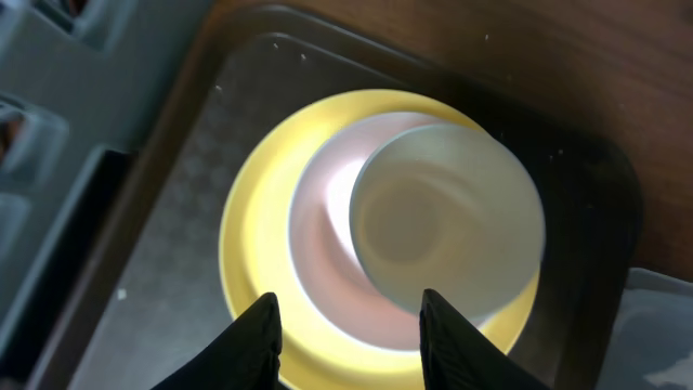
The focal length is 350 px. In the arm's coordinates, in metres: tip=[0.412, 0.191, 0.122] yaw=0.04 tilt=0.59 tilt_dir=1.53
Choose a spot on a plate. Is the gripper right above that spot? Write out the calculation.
Plate: pixel (328, 361)
Where the gripper would land: (333, 282)
Gap right in the image ≈ -0.003 m
Gap up in the image ≈ -0.046 m
Image right, in the arm's axes = (cos(yaw), sin(yaw)) = (cos(0.04), sin(0.04)) = (0.999, 0.040)
Image up, in the arm's axes = (-sin(yaw), cos(yaw)) = (-0.040, 0.999)
Move = gap right * image right + gap up * image up = -0.003 * (0.999, 0.040) + (-0.046) * (-0.040, 0.999) = (-0.001, -0.046) m
Target = tip + move = (0.412, 0.191) + (-0.001, -0.046) = (0.411, 0.145) m
Length of the move = sqrt((-0.001)^2 + (-0.046)^2) = 0.046 m
Lined up (within 0.02 m)? 0.046 >= 0.02, so no
